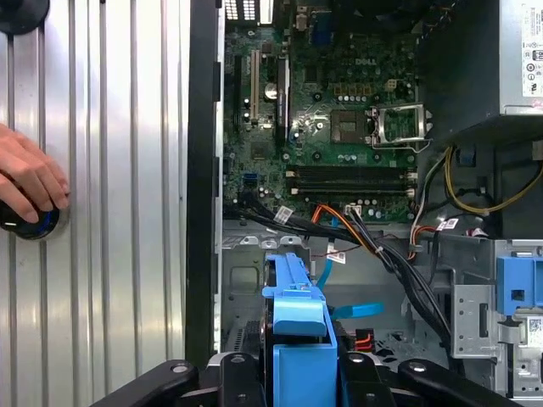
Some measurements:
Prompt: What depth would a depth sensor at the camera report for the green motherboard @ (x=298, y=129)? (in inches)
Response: Somewhere near 16.5 inches.

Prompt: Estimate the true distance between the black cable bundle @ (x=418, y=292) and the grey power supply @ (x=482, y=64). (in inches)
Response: Around 8.7 inches, point to point.

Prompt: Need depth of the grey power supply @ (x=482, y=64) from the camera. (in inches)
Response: Around 12.0 inches.

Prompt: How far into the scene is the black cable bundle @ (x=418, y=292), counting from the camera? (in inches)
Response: 12.7 inches from the camera.

